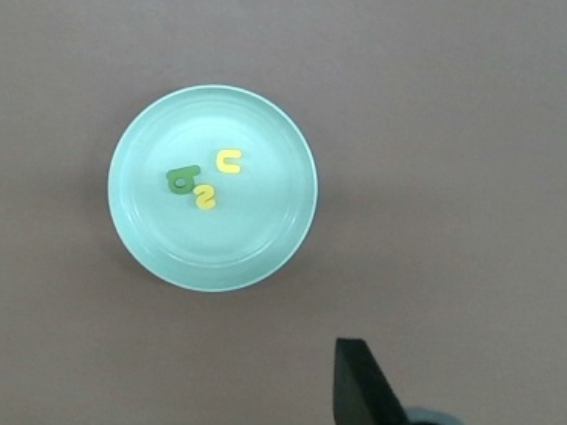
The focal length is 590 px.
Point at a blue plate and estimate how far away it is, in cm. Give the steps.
Pixel: (213, 175)
Opposite edges: (109, 188), (317, 188)
Span in the image = 317 − 109 = 208 px
Actual span ≈ 19.7 cm
Depth = focal length × actual span / span in the image = 590 × 19.7 / 208 = 55.9 cm
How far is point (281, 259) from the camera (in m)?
0.565
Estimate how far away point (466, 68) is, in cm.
57.0
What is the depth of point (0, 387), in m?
0.605
